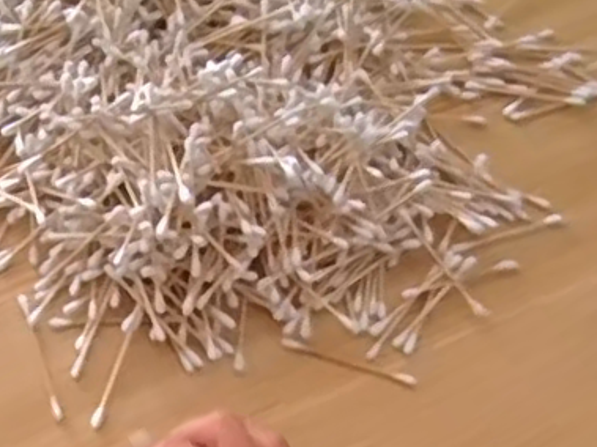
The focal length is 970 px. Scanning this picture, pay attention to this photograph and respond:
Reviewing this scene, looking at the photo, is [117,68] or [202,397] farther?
[117,68]

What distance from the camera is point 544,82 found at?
23.69 inches

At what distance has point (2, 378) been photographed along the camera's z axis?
1.542 ft

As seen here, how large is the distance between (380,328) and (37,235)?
7.39 inches

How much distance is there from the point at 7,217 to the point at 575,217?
0.32 metres

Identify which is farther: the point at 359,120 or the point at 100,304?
the point at 359,120

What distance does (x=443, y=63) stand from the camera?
603 mm

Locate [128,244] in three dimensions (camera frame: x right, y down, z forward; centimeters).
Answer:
(-8.5, 1.1, 47.7)

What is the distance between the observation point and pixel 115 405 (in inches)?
18.58

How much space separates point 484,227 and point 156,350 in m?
0.19

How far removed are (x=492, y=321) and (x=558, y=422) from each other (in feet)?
0.20

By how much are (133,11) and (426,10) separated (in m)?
0.19

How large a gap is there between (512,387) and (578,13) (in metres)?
0.27

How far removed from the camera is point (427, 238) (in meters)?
0.53

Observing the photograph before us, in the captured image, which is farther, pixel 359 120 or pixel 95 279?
pixel 359 120

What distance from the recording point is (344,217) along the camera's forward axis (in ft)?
1.68

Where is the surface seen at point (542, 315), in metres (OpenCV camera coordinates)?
(0.128, 0.049, 0.533)

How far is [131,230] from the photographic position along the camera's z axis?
0.48 meters

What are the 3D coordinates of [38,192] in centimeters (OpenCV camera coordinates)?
(-13.8, -1.6, 50.1)

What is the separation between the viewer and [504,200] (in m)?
0.56

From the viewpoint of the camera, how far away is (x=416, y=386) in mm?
507
